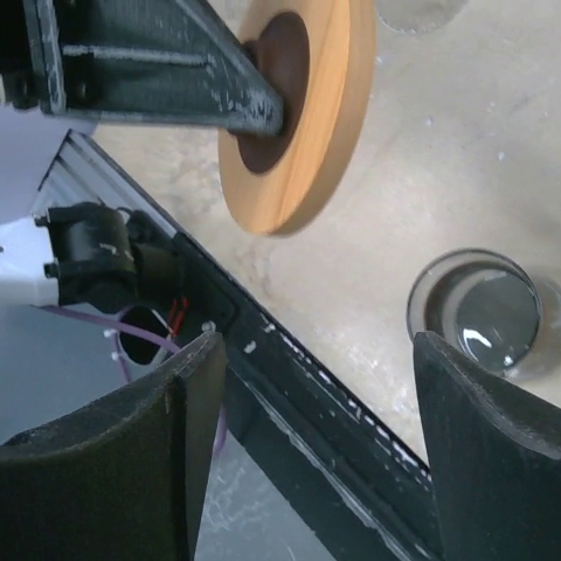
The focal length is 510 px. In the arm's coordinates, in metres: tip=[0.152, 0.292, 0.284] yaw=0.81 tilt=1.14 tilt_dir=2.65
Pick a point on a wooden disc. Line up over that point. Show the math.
Wooden disc: at (278, 198)
Where the gripper would land: (504, 361)
Gap right in the image ~ -0.035 m
Gap up in the image ~ 0.060 m
Image right, in the arm's axes = (cos(yaw), sin(yaw)) = (cos(0.81), sin(0.81)) = (0.689, 0.724)
Image up, in the arm's axes = (-sin(yaw), cos(yaw)) = (-0.724, 0.689)
Move = gap right * image right + gap up * image up = -0.035 * (0.689, 0.724) + 0.060 * (-0.724, 0.689) = (-0.068, 0.016) m
New position = tip + move = (0.152, 0.292) + (-0.068, 0.016) = (0.084, 0.308) m
Length of the move = sqrt((-0.068)**2 + 0.016**2) = 0.070 m
Lined up already (within 0.02 m)? 0.070 >= 0.02, so no
